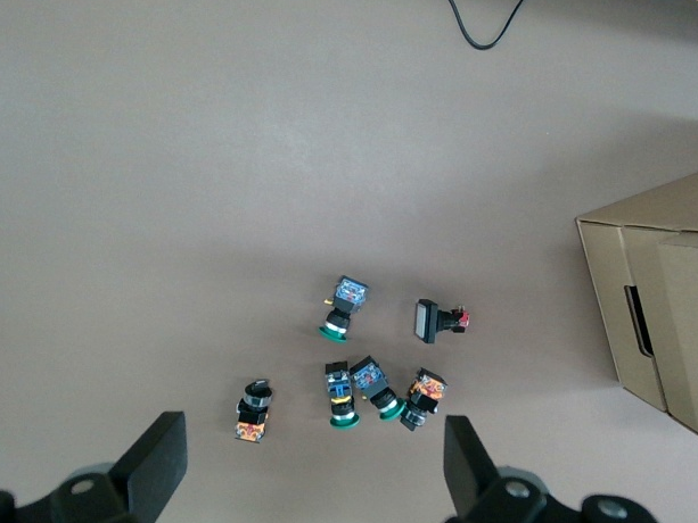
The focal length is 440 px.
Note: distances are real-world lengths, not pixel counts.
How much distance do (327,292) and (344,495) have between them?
0.942ft

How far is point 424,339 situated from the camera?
0.549 meters

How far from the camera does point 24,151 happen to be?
1.711 feet

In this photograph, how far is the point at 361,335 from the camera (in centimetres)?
57.2

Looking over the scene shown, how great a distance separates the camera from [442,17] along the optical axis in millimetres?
523

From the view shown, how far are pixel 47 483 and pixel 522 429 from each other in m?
0.644

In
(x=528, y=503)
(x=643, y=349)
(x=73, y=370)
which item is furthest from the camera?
(x=73, y=370)

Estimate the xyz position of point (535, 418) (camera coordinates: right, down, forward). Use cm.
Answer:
(25.6, 21.6, 59.9)

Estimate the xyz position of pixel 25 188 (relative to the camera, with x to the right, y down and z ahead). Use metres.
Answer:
(-0.390, -0.089, 0.527)

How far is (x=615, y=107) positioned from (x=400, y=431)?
501 millimetres

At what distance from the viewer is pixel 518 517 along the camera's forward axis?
0.095 meters

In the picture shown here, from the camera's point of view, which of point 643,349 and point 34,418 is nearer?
point 643,349

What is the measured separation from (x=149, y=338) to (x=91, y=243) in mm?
137

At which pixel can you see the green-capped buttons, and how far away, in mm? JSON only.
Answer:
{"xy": [363, 388], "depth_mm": 550}

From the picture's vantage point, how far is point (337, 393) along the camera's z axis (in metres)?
0.542

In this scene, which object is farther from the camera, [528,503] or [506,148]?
[506,148]

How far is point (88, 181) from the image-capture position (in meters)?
0.530

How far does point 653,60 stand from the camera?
0.541m
